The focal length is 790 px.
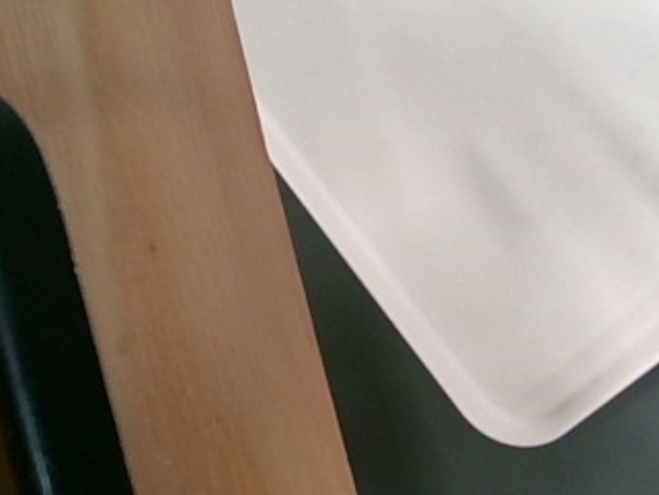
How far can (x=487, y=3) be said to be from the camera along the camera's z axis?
1.101 ft

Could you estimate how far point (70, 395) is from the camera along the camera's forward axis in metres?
0.117

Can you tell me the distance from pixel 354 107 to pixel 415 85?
3.4 cm

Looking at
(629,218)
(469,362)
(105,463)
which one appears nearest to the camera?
(105,463)

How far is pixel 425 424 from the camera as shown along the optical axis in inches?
15.14

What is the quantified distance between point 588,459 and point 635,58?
0.574ft

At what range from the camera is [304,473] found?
0.671ft

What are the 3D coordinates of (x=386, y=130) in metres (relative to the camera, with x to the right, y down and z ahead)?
(0.027, -0.055, 0.371)

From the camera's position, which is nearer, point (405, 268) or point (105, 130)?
point (105, 130)

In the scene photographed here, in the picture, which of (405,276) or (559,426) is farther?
(405,276)

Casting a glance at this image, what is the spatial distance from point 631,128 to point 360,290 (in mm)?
154

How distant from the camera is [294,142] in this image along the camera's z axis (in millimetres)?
401

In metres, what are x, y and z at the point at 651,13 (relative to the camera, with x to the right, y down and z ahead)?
(0.127, -0.093, 0.298)

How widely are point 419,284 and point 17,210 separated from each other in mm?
270

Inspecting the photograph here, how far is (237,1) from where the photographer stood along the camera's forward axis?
409mm

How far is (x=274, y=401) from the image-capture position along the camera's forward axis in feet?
0.670

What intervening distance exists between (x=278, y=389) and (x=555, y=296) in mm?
171

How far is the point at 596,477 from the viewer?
0.338 m

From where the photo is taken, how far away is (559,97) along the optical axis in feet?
1.061

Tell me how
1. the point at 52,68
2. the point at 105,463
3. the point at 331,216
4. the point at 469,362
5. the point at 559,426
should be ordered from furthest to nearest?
1. the point at 331,216
2. the point at 469,362
3. the point at 559,426
4. the point at 52,68
5. the point at 105,463

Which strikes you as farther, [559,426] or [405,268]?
[405,268]

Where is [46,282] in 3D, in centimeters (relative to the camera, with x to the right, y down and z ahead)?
(-3.9, 0.5, 11.9)
